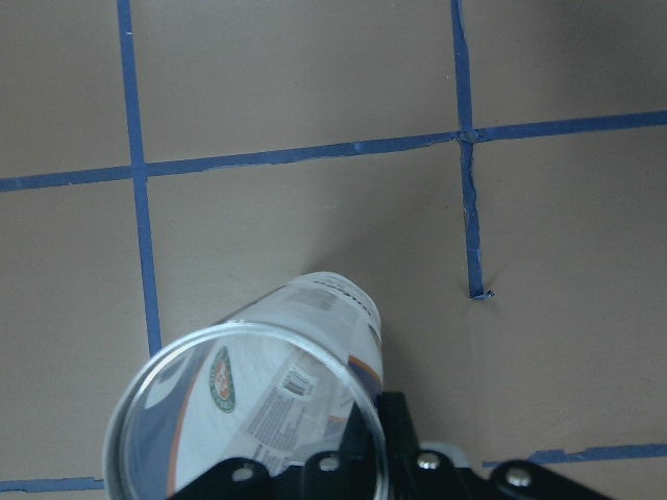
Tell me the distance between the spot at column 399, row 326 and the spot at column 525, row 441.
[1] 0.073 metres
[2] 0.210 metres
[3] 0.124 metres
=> 3
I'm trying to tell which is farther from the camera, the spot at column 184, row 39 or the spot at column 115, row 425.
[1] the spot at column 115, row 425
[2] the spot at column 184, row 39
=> 2
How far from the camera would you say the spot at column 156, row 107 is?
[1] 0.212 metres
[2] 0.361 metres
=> 2
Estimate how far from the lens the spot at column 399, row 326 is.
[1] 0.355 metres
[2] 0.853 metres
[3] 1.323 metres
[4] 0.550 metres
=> 1
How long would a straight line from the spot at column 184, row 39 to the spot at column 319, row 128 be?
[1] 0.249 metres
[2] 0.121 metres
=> 2
